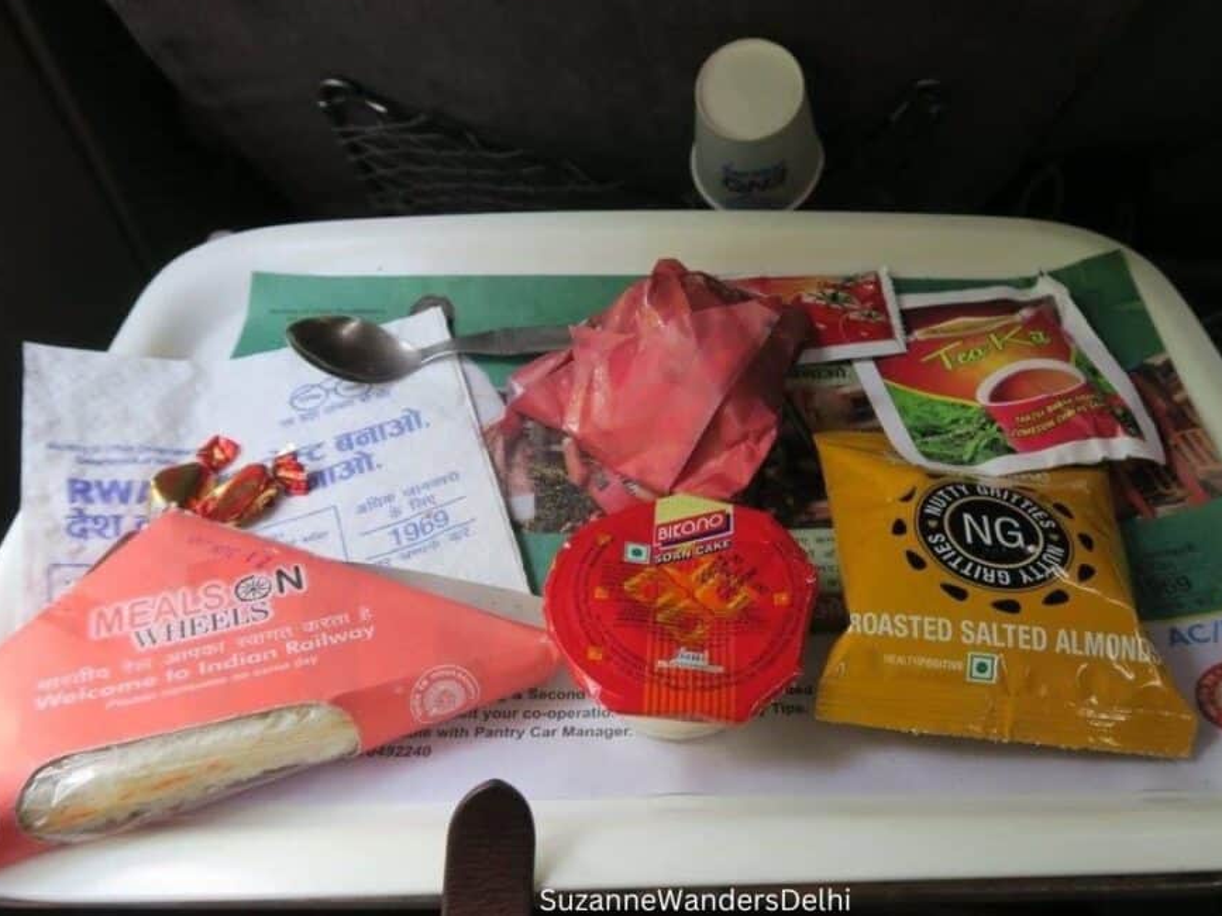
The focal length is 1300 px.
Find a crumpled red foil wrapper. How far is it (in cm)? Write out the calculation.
Pixel: (671, 384)
Edge pixels: (512, 413), (806, 334)
Size in the image = √((806 - 512)² + (413 - 334)²) = 304 px
Physical size ≈ 10.0 cm
Depth = focal length × physical size / size in the image = 1300 × 10.0 / 304 = 42.8 cm
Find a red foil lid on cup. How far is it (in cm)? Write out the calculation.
Pixel: (682, 610)
Edge pixels: (544, 608), (806, 613)
Size in the image = √((806 - 544)² + (613 - 608)²) = 262 px
Physical size ≈ 7.5 cm
Depth = focal length × physical size / size in the image = 1300 × 7.5 / 262 = 37.2 cm
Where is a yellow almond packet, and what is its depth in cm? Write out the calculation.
Pixel: (988, 609)
Edge pixels: (815, 441), (1194, 739)
Size in the image = √((1194 - 815)² + (739 - 441)²) = 482 px
Physical size ≈ 14.2 cm
Depth = focal length × physical size / size in the image = 1300 × 14.2 / 482 = 38.3 cm
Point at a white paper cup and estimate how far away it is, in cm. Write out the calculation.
Pixel: (753, 128)
Edge pixels: (744, 38), (761, 207)
Size in the image = √((761 - 744)² + (207 - 38)²) = 170 px
Physical size ≈ 6.3 cm
Depth = focal length × physical size / size in the image = 1300 × 6.3 / 170 = 48.2 cm
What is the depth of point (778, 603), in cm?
37.0
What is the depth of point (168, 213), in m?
0.657
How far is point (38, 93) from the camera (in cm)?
58.1
